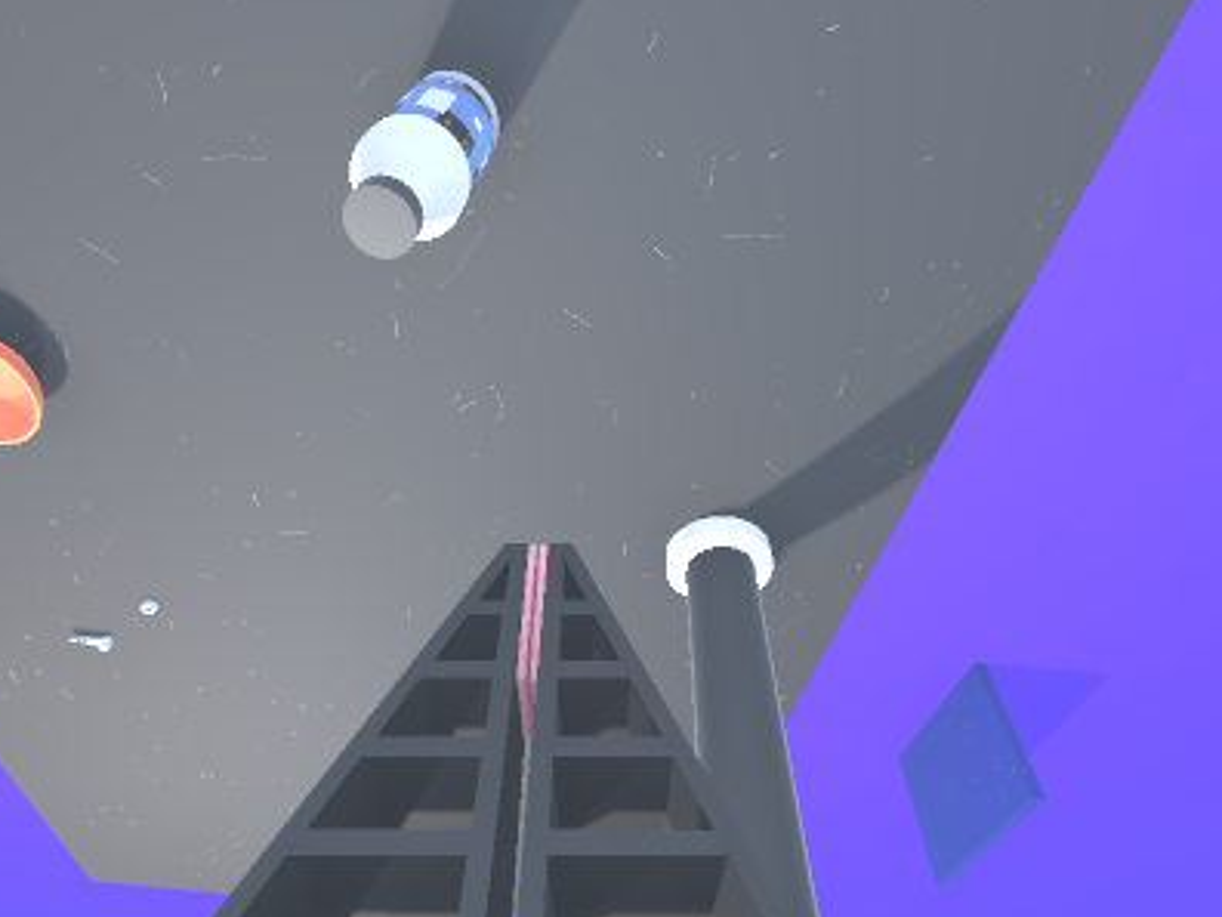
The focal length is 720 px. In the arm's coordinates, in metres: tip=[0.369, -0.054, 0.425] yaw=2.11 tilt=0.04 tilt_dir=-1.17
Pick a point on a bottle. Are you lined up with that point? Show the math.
Bottle: pixel (421, 165)
Where the gripper would land: (602, 100)
Error right in the image: about -0.073 m
Error up in the image: about 0.003 m
Image right, in the arm's axes = (cos(yaw), sin(yaw)) = (cos(2.11), sin(2.11)) = (-0.513, 0.858)
Image up, in the arm's axes = (-sin(yaw), cos(yaw)) = (-0.858, -0.513)
Move = error right * image right + error up * image up = -0.073 * (-0.513, 0.858) + 0.003 * (-0.858, -0.513) = (0.035, -0.064) m
Target = tip + move = (0.369, -0.054) + (0.035, -0.064) = (0.404, -0.118) m
Distance to move = sqrt(0.035^2 + (-0.064)^2) = 0.073 m
Lined up (within 0.02 m)? 0.073 >= 0.02, so no
